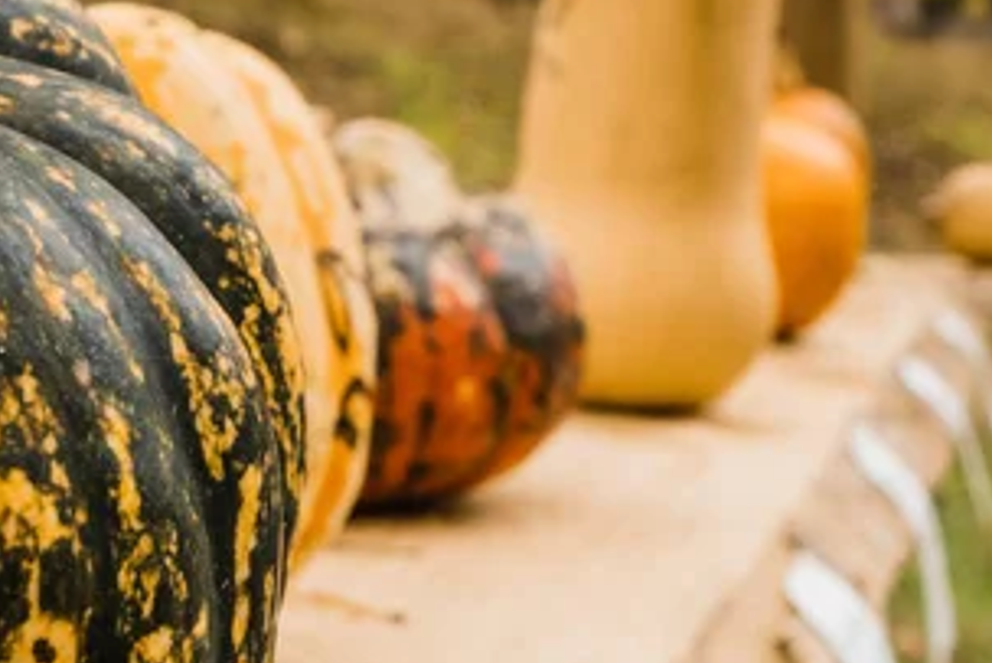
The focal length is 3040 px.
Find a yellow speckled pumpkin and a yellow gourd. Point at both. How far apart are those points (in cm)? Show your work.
Yellow speckled pumpkin: pixel (288, 220), depth ≈ 81.5 cm
Yellow gourd: pixel (660, 102), depth ≈ 123.5 cm
Gap across the image ≈ 15.7 cm
Depth gap = 123.5 − 81.5 = 42.0 cm
Straight-line distance = √(gap across the image² + depth gap²) = √(15.7² + 42.0²) = 44.8 cm
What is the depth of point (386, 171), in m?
1.016
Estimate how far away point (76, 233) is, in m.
0.611
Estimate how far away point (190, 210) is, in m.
0.643
